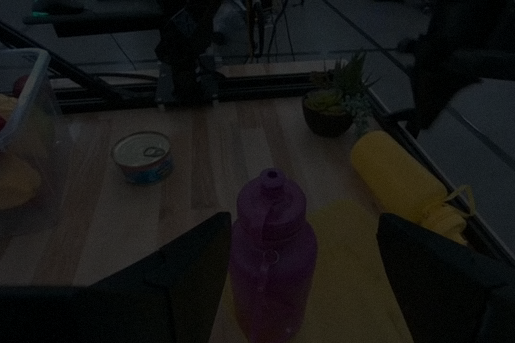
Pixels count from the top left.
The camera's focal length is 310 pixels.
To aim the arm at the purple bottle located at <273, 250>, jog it 1 cm left and 7 cm down.
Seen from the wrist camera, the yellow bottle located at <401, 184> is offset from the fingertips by 15 cm right.
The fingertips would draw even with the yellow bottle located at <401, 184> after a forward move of 28 cm.
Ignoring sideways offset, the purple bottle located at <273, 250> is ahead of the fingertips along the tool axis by 8 cm.
